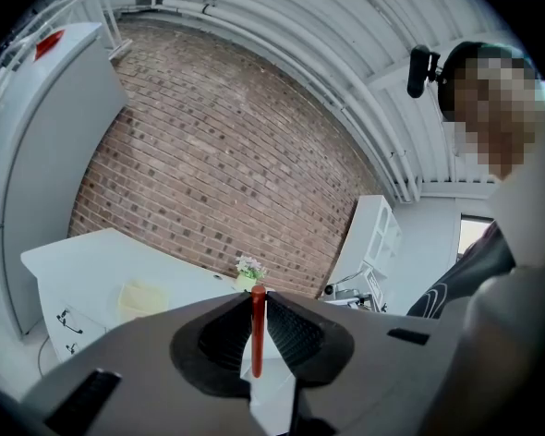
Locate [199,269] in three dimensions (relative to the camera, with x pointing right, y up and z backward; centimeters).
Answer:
(-44.7, -31.8, -76.4)

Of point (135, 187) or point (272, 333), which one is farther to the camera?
point (135, 187)

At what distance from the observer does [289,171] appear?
1.076 metres

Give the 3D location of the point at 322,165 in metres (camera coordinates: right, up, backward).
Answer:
(0.475, 0.490, -1.239)

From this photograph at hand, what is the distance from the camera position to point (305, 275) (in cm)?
123.7

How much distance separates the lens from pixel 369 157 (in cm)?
166.5

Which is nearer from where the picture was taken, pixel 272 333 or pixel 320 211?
pixel 272 333

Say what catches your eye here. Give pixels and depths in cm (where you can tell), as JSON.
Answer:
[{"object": "pale yellow pen holder", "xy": [139, 298]}, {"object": "red pen", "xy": [257, 332], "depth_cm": 10.2}]

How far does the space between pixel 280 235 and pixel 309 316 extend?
1.011 m

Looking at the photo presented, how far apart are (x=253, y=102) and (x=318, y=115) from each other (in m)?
0.683

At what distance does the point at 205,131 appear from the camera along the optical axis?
0.769 m

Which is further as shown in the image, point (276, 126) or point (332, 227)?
point (332, 227)

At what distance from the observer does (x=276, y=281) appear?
1.094m

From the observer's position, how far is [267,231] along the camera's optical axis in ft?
3.353

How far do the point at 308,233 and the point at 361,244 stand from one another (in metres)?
0.550

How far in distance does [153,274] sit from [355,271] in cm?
145.9

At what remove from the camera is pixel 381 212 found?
123.5 cm

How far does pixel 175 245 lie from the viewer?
0.739 metres
